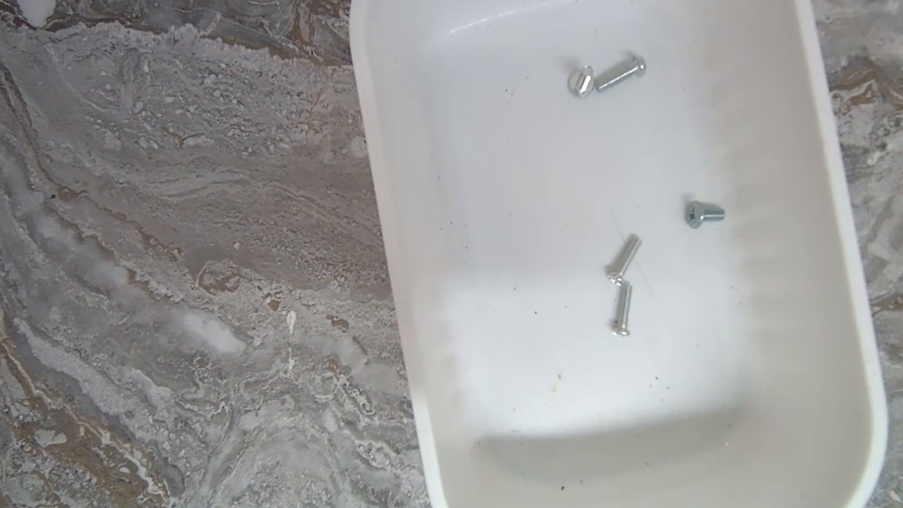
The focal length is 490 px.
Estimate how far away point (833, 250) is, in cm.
17.1
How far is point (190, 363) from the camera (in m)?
0.240
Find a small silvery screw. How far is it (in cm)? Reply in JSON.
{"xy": [625, 288], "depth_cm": 22.9}
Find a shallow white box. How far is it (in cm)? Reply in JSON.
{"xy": [699, 435], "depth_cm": 22.7}
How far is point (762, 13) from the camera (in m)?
0.185
